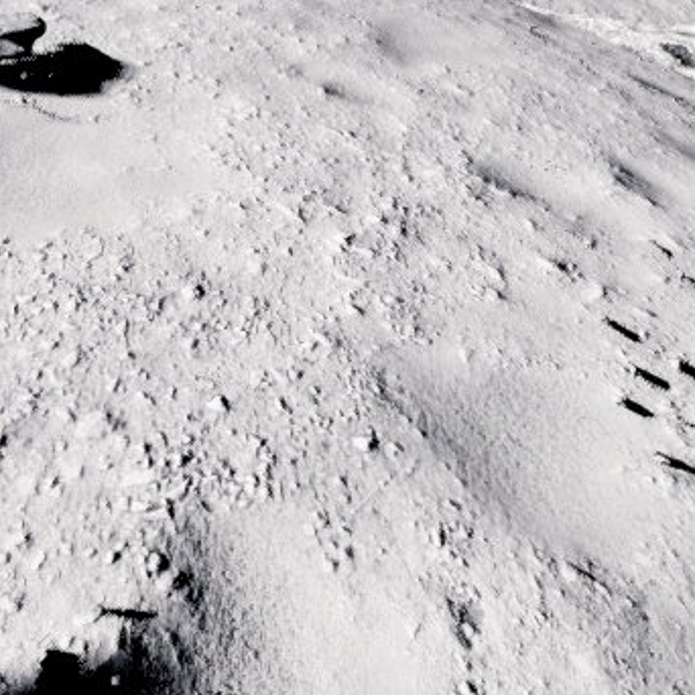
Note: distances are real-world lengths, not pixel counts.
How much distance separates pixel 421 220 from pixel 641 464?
161cm

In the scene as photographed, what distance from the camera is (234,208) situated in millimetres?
3236

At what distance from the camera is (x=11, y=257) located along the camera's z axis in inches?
101

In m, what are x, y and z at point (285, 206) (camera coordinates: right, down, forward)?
(-0.34, -0.74, 3.36)

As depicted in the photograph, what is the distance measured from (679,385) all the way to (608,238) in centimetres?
115

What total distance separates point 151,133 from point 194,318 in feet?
5.32

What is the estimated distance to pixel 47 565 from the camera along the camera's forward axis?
170 centimetres

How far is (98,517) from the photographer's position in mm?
1848

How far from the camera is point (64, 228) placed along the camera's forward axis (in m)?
2.78

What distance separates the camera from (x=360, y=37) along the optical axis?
5.66 m

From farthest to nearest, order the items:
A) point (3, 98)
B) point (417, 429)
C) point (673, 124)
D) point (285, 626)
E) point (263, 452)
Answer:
1. point (673, 124)
2. point (3, 98)
3. point (417, 429)
4. point (263, 452)
5. point (285, 626)

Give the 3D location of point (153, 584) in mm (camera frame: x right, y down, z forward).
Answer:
(-544, 652, 1758)

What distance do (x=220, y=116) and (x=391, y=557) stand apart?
299 centimetres

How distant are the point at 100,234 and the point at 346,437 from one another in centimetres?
148

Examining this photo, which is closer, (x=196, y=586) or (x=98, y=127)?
(x=196, y=586)

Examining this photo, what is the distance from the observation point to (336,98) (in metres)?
4.57

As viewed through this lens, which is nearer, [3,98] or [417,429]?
[417,429]

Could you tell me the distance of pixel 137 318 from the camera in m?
2.49

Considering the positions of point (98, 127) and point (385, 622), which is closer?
point (385, 622)

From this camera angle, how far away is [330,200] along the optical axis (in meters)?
3.51

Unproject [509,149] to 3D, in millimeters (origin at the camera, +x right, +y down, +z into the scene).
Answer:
(1036, -1335, 4534)

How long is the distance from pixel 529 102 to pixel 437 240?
8.14ft

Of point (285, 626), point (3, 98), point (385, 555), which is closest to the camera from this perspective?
point (285, 626)
